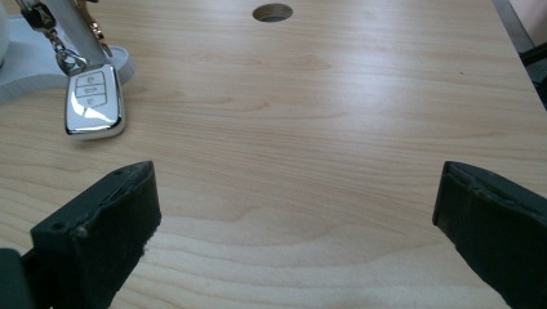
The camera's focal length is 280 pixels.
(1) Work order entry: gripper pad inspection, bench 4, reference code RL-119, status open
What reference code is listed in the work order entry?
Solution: RL-119
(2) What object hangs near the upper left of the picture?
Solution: A key fob
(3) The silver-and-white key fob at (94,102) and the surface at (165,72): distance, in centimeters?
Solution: 7.8
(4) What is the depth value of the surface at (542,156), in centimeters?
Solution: 18.9
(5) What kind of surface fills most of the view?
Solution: A light wood-grain tabletop
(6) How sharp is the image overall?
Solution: The image is somewhat soft and grainy, though objects are still recognizable.
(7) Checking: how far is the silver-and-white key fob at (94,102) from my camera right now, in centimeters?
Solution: 21.8
